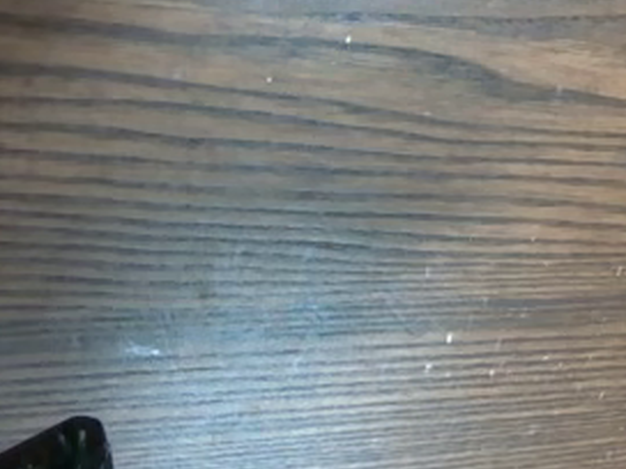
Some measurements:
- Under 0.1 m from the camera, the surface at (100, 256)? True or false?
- false
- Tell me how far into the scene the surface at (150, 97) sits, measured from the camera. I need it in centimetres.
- 16.9 cm
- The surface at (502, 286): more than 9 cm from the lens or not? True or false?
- true
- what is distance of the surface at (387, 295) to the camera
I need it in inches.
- 7.8 in
